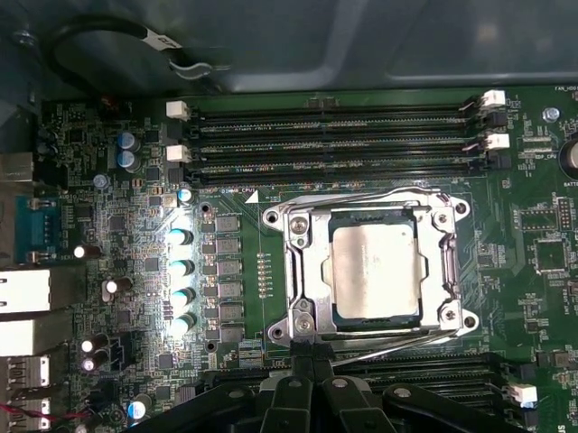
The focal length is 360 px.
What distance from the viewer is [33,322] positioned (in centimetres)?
14.3

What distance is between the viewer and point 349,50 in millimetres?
152

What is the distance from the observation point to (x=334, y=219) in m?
0.174

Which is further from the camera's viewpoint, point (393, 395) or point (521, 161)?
point (521, 161)

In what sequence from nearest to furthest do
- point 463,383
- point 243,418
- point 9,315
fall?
point 243,418
point 9,315
point 463,383

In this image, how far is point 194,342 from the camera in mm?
172

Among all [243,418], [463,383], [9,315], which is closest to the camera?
[243,418]

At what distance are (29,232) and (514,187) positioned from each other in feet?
0.783

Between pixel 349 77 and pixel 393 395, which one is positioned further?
pixel 349 77

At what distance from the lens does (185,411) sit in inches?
3.72

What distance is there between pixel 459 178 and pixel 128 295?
0.175 m

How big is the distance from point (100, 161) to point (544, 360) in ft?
0.795

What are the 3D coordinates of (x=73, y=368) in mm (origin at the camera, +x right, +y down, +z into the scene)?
(-102, 70, 168)

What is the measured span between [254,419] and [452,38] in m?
0.158

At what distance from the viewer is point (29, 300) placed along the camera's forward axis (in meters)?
0.142

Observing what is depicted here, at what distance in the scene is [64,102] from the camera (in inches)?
7.05

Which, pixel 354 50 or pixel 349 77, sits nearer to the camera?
pixel 354 50

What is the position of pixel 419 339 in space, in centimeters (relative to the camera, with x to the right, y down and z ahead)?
(6.4, 5.8, 17.3)

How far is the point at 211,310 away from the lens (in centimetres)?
17.2

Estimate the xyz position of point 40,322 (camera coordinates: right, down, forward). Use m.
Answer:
(-0.103, 0.042, 0.146)

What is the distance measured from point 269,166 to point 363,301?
0.080m

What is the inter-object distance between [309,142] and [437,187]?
6.8 centimetres

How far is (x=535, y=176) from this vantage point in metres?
0.183
